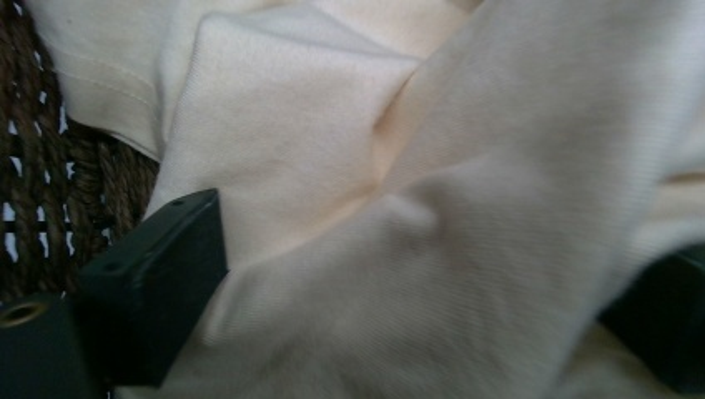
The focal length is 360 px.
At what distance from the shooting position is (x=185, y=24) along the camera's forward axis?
0.128 metres

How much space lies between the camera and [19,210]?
140 mm

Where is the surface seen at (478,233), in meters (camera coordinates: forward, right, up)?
(0.074, 0.026, -0.007)

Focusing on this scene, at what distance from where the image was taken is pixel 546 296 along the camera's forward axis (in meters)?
0.068

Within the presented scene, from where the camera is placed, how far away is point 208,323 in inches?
3.57

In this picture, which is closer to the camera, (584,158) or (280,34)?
(584,158)

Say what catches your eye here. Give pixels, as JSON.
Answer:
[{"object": "cream garment", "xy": [399, 250]}]

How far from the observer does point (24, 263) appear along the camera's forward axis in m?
0.129

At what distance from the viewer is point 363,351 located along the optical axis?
0.081m

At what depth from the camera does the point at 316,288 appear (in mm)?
88

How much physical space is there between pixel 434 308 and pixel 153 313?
5.4 centimetres

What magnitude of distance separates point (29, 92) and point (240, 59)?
10.4 cm

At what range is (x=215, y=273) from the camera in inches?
3.61

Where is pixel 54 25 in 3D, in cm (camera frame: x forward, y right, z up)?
(13.3, -11.1, 6.5)

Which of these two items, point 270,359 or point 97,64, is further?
point 97,64

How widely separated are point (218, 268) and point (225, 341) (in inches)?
0.72

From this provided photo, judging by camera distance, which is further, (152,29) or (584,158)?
(152,29)

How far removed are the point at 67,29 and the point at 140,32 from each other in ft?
0.089
